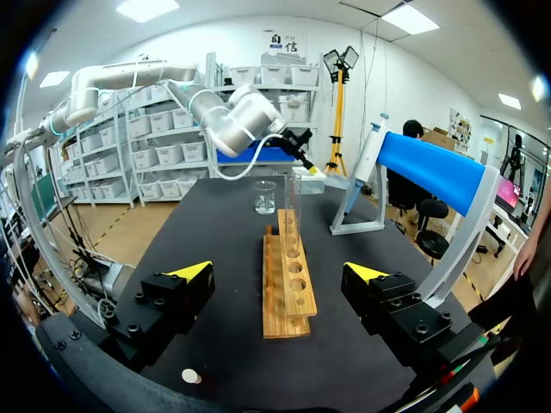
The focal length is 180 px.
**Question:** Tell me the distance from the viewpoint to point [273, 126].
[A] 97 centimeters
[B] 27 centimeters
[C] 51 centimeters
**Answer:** C

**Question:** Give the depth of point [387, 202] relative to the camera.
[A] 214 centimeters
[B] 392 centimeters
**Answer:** A

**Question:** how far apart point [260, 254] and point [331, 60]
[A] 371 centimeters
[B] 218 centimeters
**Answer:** B

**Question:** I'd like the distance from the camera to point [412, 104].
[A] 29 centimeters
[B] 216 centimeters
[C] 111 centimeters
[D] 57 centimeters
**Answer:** B

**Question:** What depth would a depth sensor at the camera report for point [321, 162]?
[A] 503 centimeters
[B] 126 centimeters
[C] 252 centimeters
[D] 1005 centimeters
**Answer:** C

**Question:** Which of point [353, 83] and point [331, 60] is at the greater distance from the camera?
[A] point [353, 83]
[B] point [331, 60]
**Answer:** A

